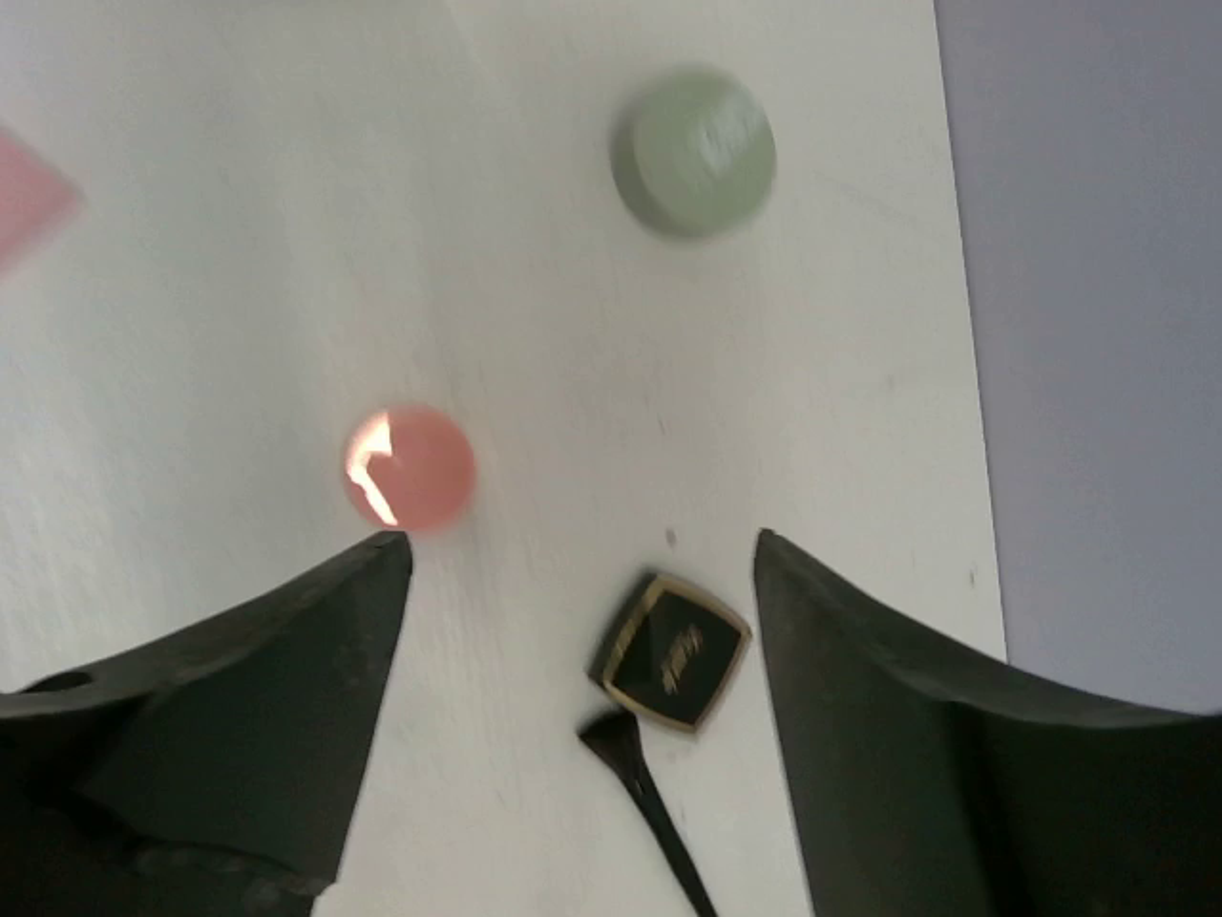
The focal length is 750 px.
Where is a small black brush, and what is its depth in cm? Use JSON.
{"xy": [650, 803], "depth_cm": 37.5}
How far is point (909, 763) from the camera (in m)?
0.074
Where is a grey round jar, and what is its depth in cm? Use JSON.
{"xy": [695, 151], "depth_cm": 34.7}
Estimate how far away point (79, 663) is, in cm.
28.8
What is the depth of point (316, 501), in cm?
31.8
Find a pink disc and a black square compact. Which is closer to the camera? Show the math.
Pink disc: pixel (405, 469), depth ≈ 31.6 cm
Black square compact: pixel (671, 654), depth ≈ 36.1 cm
Depths: 31.6 < 36.1
Closer to the camera: pink disc
